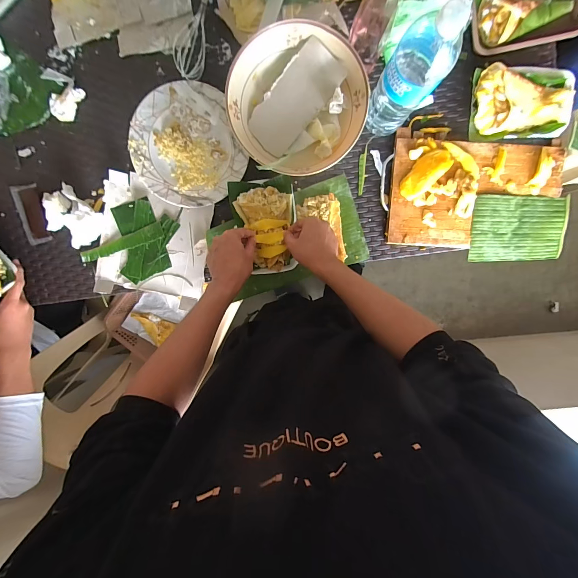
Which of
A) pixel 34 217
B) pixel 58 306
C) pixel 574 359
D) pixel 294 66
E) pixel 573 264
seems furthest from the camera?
pixel 573 264

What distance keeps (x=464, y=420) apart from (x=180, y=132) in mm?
609

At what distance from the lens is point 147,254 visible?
0.59m

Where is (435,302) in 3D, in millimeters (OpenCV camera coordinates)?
(682, 64, 1355)

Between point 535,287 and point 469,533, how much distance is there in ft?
4.85

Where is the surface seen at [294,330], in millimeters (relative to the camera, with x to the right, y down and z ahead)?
(8, 59, 420)

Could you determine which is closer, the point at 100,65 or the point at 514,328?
the point at 100,65

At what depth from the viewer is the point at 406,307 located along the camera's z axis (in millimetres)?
382

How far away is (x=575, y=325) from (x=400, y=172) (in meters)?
1.32

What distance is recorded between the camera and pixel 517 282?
1.31 m

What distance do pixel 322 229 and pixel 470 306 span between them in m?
1.17

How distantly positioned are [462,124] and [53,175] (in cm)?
79.5

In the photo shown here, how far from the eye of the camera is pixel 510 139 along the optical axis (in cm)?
54.5

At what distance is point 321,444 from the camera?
0.22 m

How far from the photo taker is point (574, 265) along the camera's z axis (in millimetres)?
1301

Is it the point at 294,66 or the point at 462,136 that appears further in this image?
the point at 462,136

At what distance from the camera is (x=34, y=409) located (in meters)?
0.58

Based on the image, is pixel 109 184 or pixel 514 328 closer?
pixel 109 184

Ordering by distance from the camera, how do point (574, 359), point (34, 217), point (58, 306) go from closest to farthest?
1. point (34, 217)
2. point (58, 306)
3. point (574, 359)

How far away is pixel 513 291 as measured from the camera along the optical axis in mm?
1317

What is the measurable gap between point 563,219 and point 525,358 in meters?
0.89

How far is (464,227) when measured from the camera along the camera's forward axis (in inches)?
22.77

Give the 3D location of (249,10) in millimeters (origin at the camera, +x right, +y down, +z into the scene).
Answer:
(-70, -495, 519)
